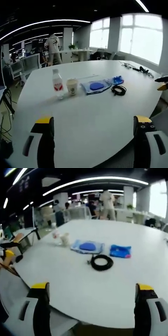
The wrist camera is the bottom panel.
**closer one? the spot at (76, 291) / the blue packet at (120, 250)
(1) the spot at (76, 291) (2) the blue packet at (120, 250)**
1

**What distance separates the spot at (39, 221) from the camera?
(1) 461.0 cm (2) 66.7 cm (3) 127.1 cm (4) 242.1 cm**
1

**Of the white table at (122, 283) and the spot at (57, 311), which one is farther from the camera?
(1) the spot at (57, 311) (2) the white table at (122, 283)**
2

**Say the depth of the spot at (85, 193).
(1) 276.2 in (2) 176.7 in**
2

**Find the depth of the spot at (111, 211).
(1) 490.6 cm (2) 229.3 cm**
2

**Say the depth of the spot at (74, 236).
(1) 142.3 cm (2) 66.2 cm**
2

